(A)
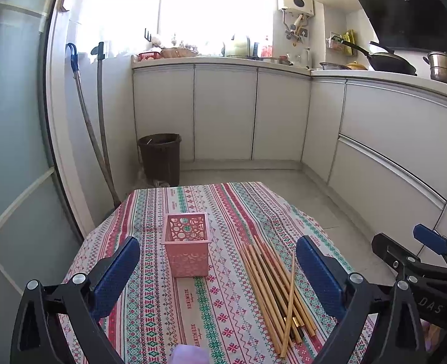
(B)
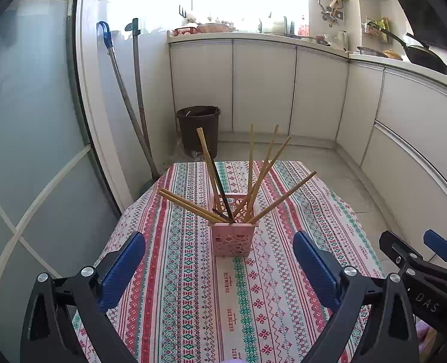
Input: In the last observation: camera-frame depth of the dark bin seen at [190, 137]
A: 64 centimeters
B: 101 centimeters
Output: B
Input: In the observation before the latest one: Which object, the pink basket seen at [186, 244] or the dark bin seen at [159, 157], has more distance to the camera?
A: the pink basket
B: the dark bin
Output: B
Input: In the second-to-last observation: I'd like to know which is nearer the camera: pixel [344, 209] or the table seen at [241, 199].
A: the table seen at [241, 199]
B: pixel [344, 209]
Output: A
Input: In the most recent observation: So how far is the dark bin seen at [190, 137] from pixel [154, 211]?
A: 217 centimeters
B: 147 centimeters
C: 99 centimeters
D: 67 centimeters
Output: D
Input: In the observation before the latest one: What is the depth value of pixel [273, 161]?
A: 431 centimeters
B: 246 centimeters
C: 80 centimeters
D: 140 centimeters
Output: D
